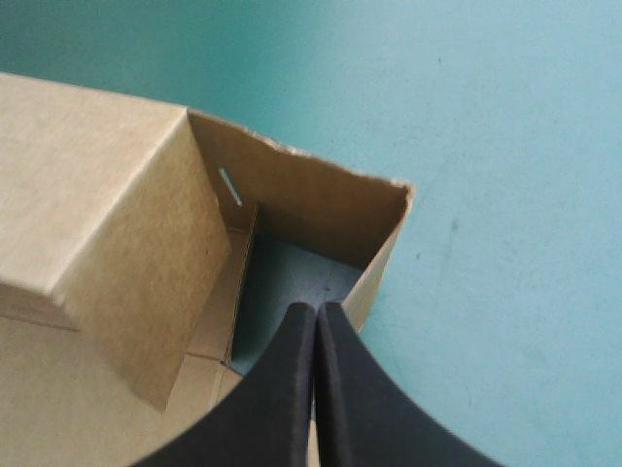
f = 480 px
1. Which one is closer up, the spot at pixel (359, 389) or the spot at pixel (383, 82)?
the spot at pixel (359, 389)
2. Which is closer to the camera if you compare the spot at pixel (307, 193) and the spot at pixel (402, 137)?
the spot at pixel (307, 193)
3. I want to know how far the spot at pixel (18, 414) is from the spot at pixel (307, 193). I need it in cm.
27cm
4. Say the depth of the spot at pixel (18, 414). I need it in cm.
35cm
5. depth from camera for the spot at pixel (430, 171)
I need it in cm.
38cm
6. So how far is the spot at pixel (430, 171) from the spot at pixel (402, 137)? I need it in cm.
4cm
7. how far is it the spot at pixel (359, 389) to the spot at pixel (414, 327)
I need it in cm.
28cm
